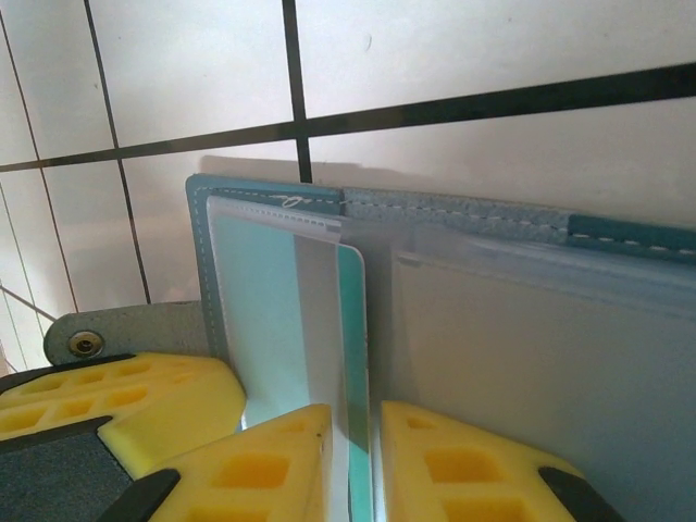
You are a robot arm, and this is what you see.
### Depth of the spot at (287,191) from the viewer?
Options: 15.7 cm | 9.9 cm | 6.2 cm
9.9 cm

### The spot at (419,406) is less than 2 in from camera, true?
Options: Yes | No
No

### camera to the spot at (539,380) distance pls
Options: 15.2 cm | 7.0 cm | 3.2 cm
7.0 cm

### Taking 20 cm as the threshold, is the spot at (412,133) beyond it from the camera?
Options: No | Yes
No

